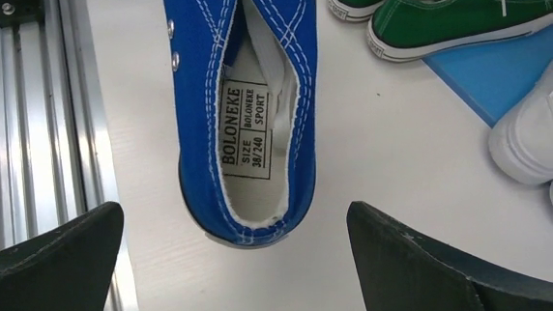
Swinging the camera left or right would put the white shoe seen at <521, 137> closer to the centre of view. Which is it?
right
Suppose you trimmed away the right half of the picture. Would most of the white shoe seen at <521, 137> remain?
no
